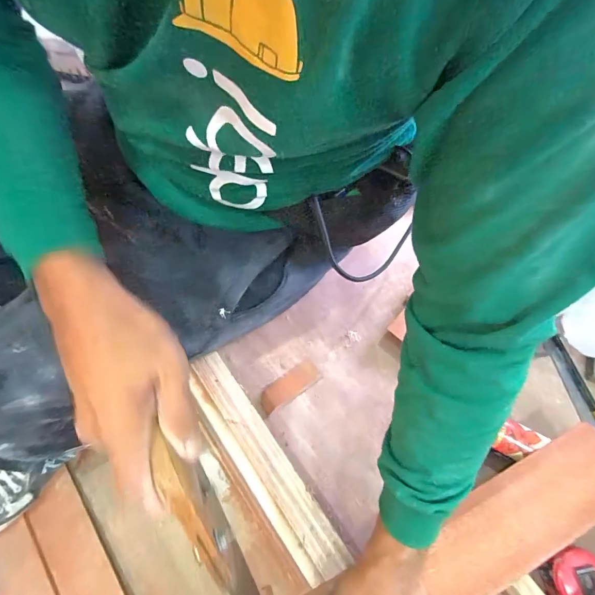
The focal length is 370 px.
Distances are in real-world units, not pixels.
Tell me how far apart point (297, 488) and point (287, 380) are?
5.34 inches

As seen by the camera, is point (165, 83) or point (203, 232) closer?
point (165, 83)

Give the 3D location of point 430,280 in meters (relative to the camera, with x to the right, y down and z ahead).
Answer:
(0.091, -0.011, 0.244)

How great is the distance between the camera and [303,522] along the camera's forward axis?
0.392m

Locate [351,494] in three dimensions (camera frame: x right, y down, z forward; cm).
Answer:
(6.8, 24.2, 44.3)

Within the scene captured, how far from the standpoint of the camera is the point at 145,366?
0.258m

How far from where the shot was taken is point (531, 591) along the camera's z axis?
35.7 cm

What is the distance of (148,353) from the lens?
0.262 meters

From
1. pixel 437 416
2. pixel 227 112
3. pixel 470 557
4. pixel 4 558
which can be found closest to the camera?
pixel 227 112

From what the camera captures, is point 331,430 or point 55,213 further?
point 331,430

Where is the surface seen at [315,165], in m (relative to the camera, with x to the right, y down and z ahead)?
(0.015, -0.102, 0.286)

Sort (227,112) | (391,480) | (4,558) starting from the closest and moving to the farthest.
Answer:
1. (227,112)
2. (391,480)
3. (4,558)

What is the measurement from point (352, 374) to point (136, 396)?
320 millimetres

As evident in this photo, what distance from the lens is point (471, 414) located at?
26.3 cm

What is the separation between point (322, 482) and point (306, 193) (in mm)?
343

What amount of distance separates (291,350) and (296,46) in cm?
40.2

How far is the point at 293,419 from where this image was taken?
0.479 m

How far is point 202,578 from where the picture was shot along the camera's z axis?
2.458 ft

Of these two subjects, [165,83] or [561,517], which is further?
[561,517]

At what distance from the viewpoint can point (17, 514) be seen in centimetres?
69.4

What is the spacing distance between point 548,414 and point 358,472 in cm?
26.9

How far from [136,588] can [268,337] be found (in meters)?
0.559

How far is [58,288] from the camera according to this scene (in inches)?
10.75
